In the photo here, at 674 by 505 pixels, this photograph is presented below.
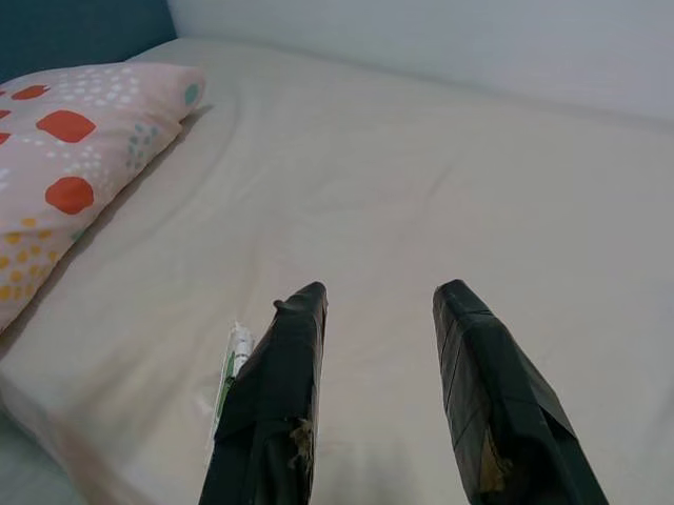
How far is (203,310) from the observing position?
0.492 m

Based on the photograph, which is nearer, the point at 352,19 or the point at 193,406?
the point at 193,406

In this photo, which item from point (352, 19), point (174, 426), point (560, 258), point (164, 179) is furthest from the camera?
point (352, 19)

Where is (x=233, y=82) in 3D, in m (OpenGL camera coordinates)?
(-0.214, 0.341, -0.882)

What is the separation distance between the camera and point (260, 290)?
0.507 metres

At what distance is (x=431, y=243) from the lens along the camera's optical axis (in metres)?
0.547

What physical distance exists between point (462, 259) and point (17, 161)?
0.550 meters

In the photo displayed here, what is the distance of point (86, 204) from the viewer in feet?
1.830

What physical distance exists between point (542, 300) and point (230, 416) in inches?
18.77

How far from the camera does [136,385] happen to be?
0.435 metres

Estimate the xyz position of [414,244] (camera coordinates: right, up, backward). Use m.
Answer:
(0.098, 0.005, -0.547)

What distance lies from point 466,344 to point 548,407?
1.6cm

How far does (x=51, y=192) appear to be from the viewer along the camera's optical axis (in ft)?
1.704

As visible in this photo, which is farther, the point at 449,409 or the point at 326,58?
the point at 326,58

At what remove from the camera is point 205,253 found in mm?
557

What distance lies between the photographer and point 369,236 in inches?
22.13

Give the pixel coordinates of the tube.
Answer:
(234,361)

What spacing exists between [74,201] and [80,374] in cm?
22.1
